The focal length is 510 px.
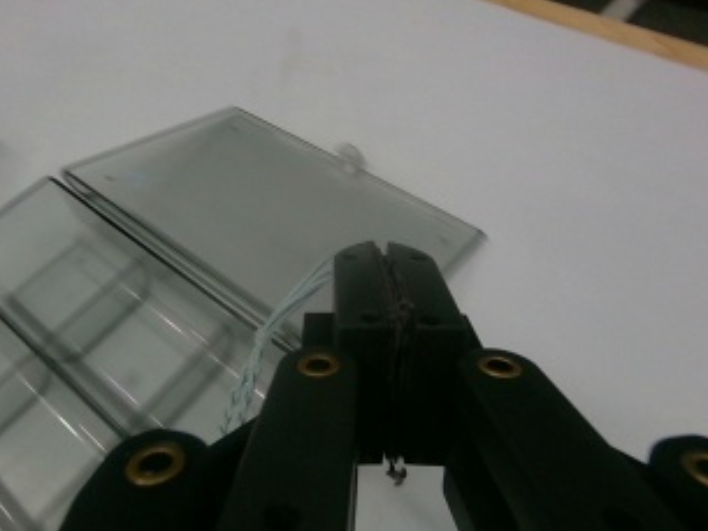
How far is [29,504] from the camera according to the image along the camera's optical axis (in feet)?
0.65

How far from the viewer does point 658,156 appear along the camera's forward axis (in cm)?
30.8

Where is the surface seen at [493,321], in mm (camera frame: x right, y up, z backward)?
(66, -27, -245)

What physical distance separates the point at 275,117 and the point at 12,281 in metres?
0.18

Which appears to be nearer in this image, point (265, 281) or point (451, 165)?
point (265, 281)

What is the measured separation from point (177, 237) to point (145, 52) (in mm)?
188

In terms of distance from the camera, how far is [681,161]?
0.30m

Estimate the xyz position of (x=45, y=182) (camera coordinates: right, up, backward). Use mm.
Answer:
(-189, 51, -298)

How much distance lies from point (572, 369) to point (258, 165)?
20.3 cm

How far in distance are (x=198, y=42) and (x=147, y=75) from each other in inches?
1.95

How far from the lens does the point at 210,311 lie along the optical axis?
24.5 cm

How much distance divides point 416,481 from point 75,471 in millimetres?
141

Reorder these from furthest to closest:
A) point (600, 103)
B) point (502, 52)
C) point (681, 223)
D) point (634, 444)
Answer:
point (502, 52)
point (600, 103)
point (681, 223)
point (634, 444)

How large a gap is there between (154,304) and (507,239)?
0.609ft

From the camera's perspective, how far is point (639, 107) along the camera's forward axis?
0.33 metres

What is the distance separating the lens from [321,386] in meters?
0.07

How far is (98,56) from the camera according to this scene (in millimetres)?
372

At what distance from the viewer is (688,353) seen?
236 millimetres

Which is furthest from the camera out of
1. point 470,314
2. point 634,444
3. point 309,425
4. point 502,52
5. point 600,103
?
point 502,52

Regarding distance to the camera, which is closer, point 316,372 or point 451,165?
point 316,372

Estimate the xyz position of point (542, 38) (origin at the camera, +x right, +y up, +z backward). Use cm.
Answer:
(13.8, 16.8, -37.7)

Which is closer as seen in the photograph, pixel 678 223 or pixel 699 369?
pixel 699 369

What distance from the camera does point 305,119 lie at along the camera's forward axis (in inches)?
12.90
